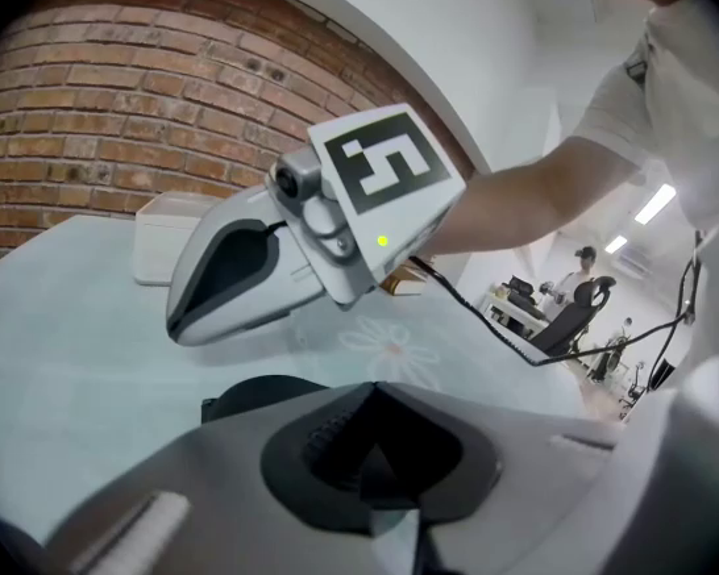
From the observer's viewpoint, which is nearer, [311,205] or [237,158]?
[311,205]

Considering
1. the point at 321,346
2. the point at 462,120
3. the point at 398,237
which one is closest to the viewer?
the point at 398,237

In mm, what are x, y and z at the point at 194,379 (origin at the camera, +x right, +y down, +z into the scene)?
(-127, 70, 119)

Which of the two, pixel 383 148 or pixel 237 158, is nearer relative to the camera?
pixel 383 148

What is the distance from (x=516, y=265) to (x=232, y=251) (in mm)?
3128

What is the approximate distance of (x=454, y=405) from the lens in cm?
6.2

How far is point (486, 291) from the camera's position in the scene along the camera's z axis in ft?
4.856

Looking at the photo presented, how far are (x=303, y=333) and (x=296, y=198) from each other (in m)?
0.159

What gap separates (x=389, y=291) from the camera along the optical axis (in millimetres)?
473

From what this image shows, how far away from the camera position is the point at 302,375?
17.2 cm

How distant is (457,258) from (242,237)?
1.074 metres

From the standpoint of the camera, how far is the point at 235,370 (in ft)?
0.475

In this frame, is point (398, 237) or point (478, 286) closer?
point (398, 237)

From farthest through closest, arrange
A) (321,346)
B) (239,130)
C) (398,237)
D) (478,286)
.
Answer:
(478,286)
(239,130)
(321,346)
(398,237)

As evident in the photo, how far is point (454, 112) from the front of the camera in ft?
1.743

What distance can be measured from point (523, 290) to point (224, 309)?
2490 millimetres

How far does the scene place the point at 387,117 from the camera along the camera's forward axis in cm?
10.6

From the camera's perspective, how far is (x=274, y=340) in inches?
7.77

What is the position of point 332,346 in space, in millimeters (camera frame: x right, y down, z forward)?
(-32, 69, 225)

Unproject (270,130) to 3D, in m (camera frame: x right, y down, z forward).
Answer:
(-0.232, -0.406, 0.414)

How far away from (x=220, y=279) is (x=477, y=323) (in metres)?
0.605

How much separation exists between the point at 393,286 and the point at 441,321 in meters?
0.141

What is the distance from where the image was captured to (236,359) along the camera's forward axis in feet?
0.507
